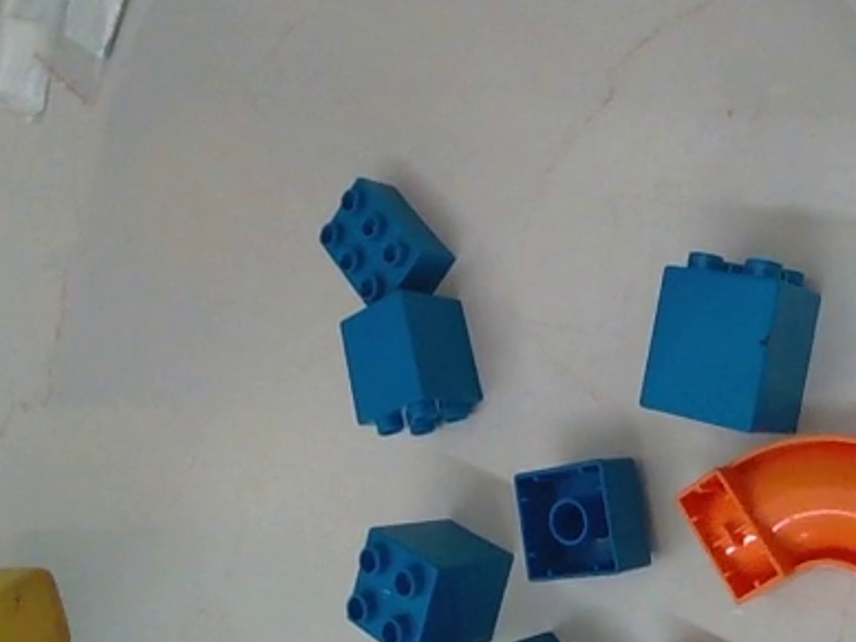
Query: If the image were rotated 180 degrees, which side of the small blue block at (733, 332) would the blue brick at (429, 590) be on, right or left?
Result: Right
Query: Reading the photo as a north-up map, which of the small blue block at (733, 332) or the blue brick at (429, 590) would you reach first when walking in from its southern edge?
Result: The blue brick
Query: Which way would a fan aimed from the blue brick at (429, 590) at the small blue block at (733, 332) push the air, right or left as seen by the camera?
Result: Right
